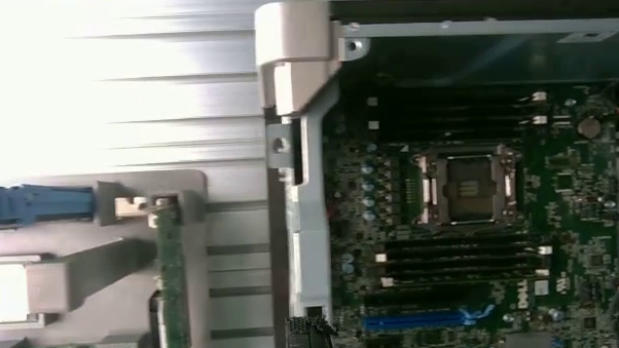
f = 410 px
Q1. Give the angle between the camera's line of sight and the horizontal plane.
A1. 85 deg

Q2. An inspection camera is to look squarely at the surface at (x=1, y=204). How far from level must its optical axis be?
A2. 9 deg

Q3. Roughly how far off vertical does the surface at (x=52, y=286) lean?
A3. 89 deg

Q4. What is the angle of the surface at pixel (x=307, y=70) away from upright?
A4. 86 deg

